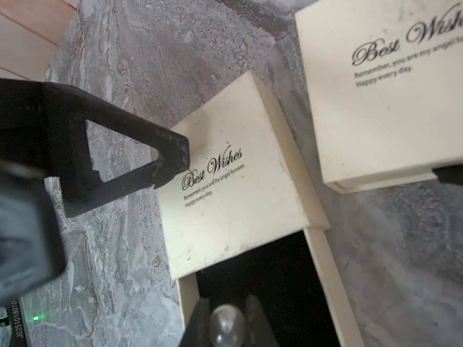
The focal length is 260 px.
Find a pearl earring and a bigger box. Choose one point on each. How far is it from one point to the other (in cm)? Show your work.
Pearl earring: pixel (226, 329), depth ≈ 7.9 cm
Bigger box: pixel (435, 57), depth ≈ 9.0 cm
Gap across the image ≈ 10.9 cm
Depth gap = 9.0 - 7.9 = 1.1 cm
Total distance = √(gap across the image² + depth gap²) = √(10.9² + 1.1²) = 11.0 cm
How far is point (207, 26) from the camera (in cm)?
21.3
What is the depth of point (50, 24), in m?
0.434
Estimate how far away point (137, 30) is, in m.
0.272
